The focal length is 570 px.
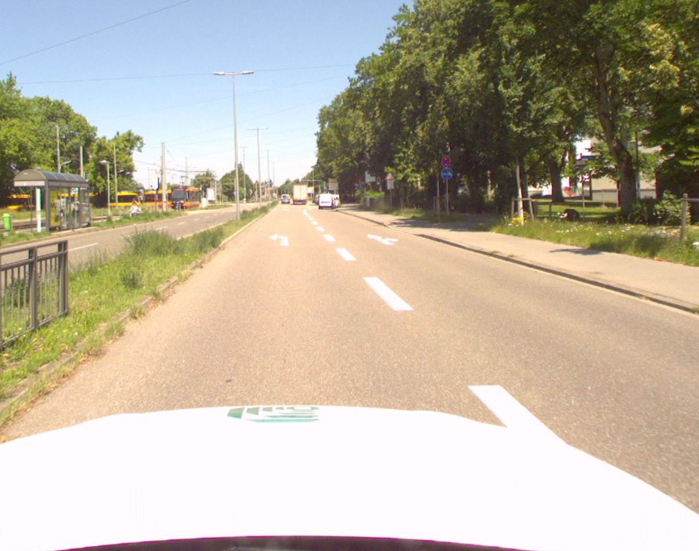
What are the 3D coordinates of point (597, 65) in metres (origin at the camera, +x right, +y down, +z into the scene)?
(9.65, -8.33, 23.28)

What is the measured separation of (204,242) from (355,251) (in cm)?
426

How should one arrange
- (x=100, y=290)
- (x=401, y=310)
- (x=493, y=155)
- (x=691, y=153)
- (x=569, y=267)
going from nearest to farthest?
(x=401, y=310) < (x=100, y=290) < (x=569, y=267) < (x=691, y=153) < (x=493, y=155)

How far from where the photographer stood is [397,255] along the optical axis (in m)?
14.7

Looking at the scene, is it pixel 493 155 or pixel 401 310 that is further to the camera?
pixel 493 155

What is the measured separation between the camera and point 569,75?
2805 centimetres

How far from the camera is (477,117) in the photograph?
32735 mm

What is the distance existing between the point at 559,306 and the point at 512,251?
23.0 ft

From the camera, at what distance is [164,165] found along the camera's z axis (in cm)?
5475

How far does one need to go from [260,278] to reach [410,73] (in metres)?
31.6

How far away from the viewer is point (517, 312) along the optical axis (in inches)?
303

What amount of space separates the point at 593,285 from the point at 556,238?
7790mm

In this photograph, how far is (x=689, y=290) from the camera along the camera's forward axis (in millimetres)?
9029

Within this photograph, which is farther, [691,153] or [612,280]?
[691,153]

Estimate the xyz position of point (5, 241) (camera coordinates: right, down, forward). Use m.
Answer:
(-13.57, -1.21, 20.55)

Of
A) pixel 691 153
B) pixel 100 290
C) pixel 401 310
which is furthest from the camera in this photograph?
pixel 691 153

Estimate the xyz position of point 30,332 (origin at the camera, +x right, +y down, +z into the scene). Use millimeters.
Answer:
(-3086, 559, 5177)

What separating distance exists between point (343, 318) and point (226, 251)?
9.31m

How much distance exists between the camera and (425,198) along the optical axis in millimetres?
56714

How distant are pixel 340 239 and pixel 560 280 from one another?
34.1 feet

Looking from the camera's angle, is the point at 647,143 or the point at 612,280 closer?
the point at 612,280

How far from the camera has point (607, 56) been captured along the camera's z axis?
88.4 feet

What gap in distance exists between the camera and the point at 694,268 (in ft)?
37.0
